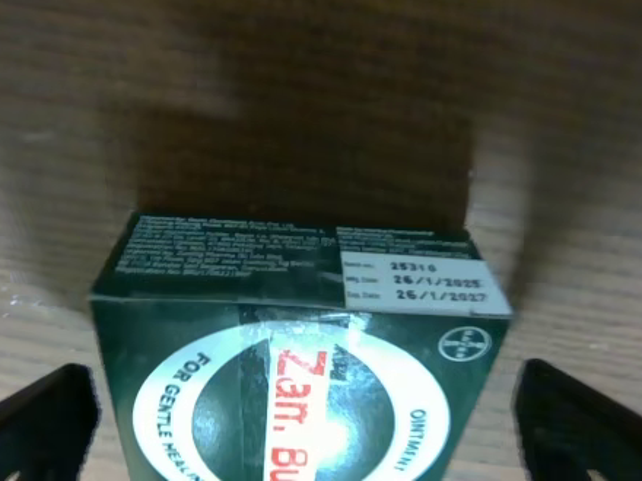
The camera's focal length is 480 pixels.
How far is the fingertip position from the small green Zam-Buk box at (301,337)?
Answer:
Roughly 2.9 cm.
